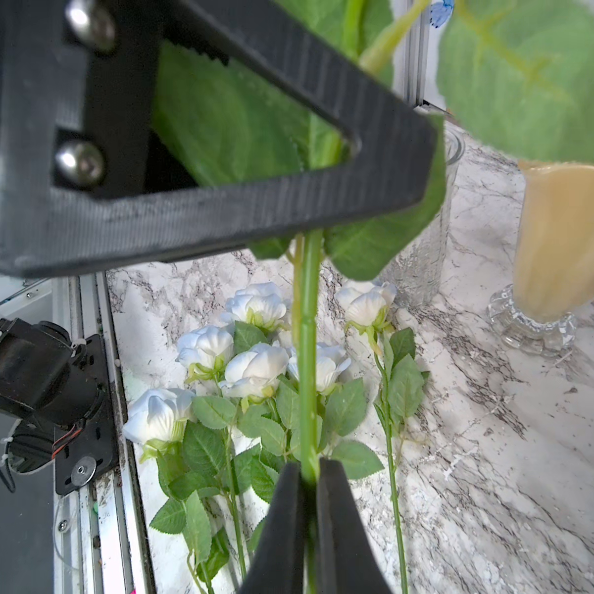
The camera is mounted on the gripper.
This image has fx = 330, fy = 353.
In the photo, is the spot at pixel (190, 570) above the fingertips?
no
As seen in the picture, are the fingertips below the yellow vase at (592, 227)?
yes
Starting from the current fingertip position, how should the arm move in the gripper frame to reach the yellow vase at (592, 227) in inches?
7.7 to the right / 1.0 up / 6.4 forward
